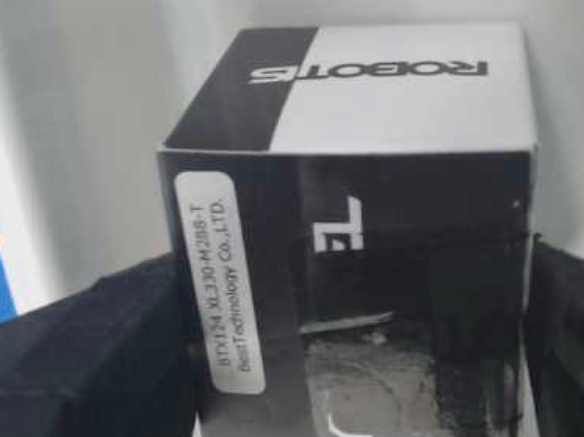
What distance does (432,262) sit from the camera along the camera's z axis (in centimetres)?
13.5

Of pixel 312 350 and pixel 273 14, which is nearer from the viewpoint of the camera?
pixel 312 350

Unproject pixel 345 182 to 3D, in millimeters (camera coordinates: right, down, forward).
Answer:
(7, -5, 131)

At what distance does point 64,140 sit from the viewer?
0.512ft

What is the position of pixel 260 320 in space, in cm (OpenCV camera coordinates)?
(-0.4, 1.4, 14.3)

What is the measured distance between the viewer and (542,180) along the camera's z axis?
175mm

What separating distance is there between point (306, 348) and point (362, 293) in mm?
13

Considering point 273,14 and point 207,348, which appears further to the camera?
point 273,14

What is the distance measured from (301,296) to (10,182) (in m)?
0.047

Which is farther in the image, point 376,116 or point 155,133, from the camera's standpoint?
point 155,133

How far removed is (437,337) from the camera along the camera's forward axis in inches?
5.55

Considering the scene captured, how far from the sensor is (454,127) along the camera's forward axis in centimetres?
13.3

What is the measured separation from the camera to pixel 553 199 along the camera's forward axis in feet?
0.577

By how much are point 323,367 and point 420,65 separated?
0.160ft

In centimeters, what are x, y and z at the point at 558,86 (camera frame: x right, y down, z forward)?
(4.4, -2.2, 16.8)

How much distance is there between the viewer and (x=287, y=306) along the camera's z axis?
141 millimetres

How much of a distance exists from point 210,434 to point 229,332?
0.063ft

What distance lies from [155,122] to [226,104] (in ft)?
0.093

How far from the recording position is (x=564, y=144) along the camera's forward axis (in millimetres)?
171

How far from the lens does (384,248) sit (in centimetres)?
13.5

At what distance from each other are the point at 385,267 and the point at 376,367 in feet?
0.056
